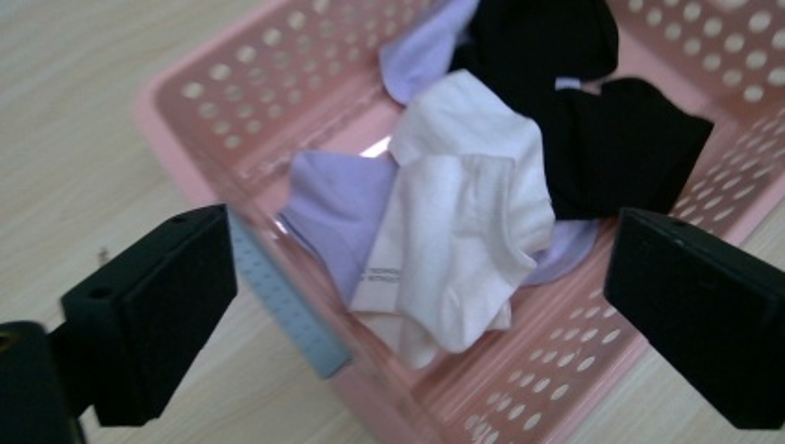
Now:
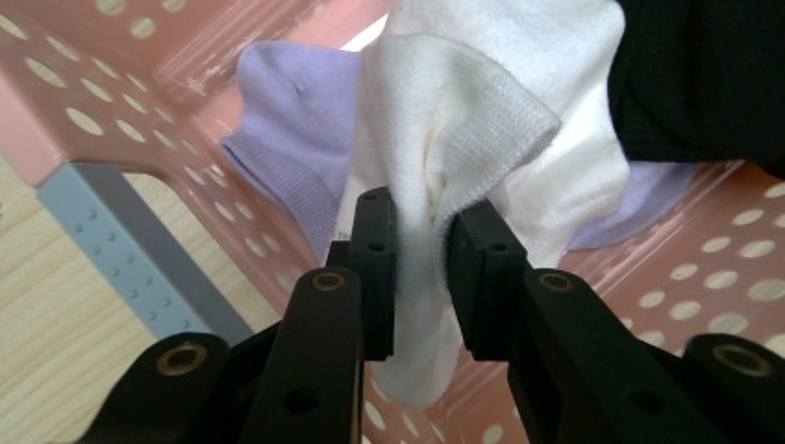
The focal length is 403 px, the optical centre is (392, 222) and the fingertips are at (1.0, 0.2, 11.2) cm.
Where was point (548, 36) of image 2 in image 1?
[497, 142]
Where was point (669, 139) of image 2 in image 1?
[570, 205]
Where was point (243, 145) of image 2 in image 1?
[292, 214]
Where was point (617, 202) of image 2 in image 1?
[549, 240]
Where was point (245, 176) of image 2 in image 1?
[293, 236]
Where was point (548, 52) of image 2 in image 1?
[498, 150]
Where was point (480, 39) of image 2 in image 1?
[458, 147]
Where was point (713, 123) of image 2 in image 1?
[595, 192]
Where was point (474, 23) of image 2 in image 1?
[452, 138]
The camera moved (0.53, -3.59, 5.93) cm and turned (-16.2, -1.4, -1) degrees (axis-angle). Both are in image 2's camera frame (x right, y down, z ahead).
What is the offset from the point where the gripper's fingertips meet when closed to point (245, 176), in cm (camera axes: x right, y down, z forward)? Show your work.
Same point in image 1: (293, 236)
Lens distortion: small
Without the rotation = (293, 236) rotated by (16.2, 1.4, 1) degrees = (301, 118)
Disparity in y = 118 - 176 = -58 px
Pixels from centre = 118 - 222 = -104 px
Depth = (focal length * move down - pixels from centre * move ahead) / disparity = (403 * (-3.59) - (-104) * 5.93) / (-58) = (-1446.77 - (-616.72)) / (-58) = -830.05 / (-58) = 14.3 cm
Right of the camera = (x - centre x) * depth / focal length = (245 - 392) * 14.3 / 403 = -5.2 cm
Down from the camera = (y - centre y) * depth / focal length = (176 - 222) * 14.3 / 403 = -1.6 cm
From the fingertips = (right, down, depth) - fingertips = (-5.2, -1.6, 14.3) - (1.0, 0.2, 11.2) = (-6.2, -1.8, 3.1) cm
Between the fingers? no
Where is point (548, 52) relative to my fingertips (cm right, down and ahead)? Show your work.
Same point in image 1: (498, 150)
Lens distortion: small
Without the rotation = (498, 150) rotated by (16.2, 1.4, 1) degrees = (522, 24)
Disparity in y = 24 - 52 = -28 px
Pixels from centre = 24 - 222 = -198 px
Depth = (focal length * move down - pixels from centre * move ahead) / disparity = (403 * (-3.59) - (-198) * 5.93) / (-28) = (-1446.77 - (-1174.14)) / (-28) = -272.63 / (-28) = 9.7 cm
Right of the camera = (x - centre x) * depth / focal length = (548 - 392) * 9.7 / 403 = 3.8 cm
Down from the camera = (y - centre y) * depth / focal length = (52 - 222) * 9.7 / 403 = -4.1 cm
From the fingertips = (right, down, depth) - fingertips = (3.8, -4.1, 9.7) - (1.0, 0.2, 11.2) = (2.8, -4.3, -1.5) cm
Between the fingers? no
